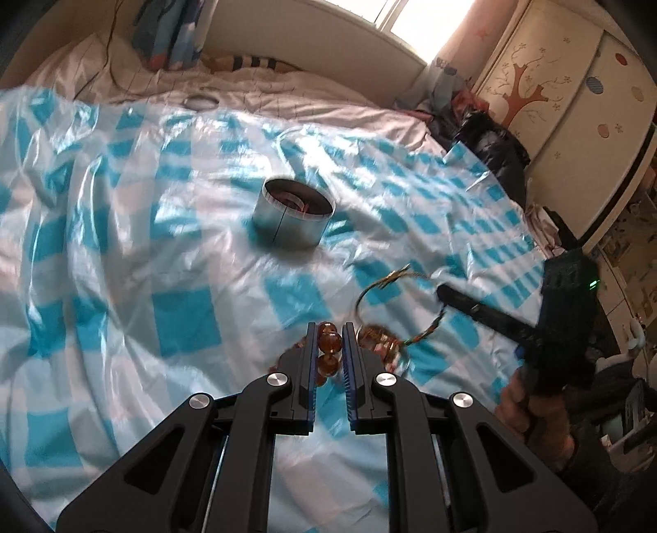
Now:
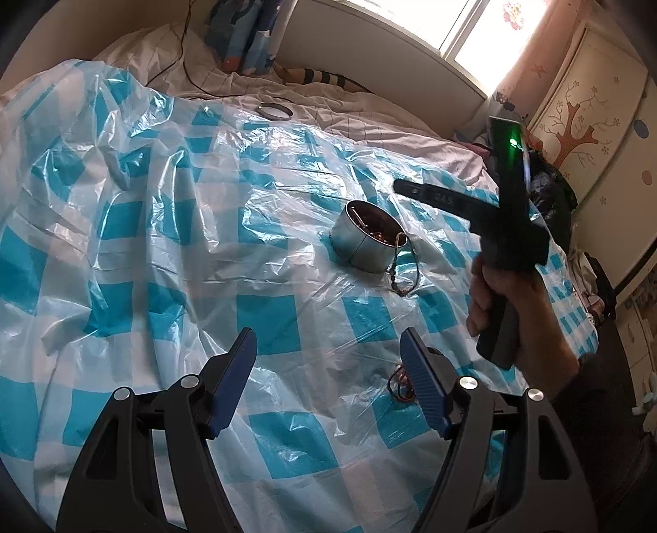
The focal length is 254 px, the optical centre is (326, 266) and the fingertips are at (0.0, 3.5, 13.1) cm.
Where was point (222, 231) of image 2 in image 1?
[136, 231]
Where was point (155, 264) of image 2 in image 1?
[76, 277]
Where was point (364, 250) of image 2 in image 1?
[285, 228]
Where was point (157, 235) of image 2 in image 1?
[78, 247]
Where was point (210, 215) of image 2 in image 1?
[125, 217]
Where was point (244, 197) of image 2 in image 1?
[159, 193]
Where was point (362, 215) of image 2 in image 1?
[281, 192]
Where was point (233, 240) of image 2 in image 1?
[145, 238]
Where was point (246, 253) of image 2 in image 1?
[158, 249]
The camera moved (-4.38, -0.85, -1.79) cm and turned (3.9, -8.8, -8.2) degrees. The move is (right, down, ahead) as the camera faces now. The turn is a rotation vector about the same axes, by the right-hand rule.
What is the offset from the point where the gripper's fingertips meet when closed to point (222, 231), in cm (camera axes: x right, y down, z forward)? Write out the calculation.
In image 1: (136, 231)
Lens distortion: too large to triangulate
Depth by eye ≈ 24.5 cm
Right of the camera ≈ -10.7 cm
Down from the camera ≈ -3.6 cm
From the fingertips = (right, down, depth) - fingertips = (-10.7, -3.6, 24.5) - (0.0, 3.5, 13.1) = (-10.7, -7.1, 11.4) cm
Would the fingertips close on that exact spot? no
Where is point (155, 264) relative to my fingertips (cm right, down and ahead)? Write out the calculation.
In image 1: (76, 277)
Lens distortion: too large to triangulate
Depth by eye ≈ 19.2 cm
Right of the camera ≈ -15.6 cm
Down from the camera ≈ -0.2 cm
From the fingertips = (right, down, depth) - fingertips = (-15.6, -0.2, 19.2) - (0.0, 3.5, 13.1) = (-15.6, -3.7, 6.1) cm
Would the fingertips close on that exact spot? no
